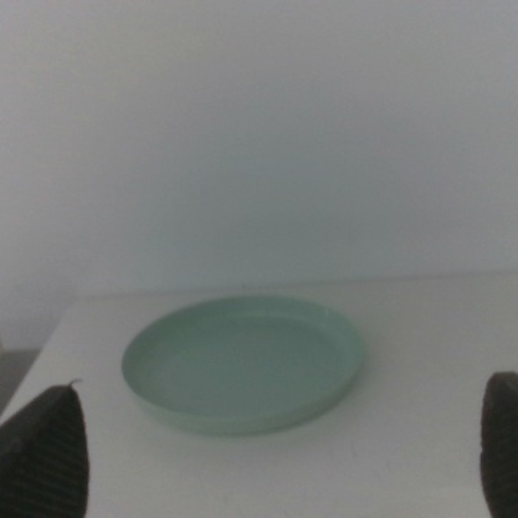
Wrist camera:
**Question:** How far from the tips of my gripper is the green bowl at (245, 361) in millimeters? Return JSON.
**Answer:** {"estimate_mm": 418}

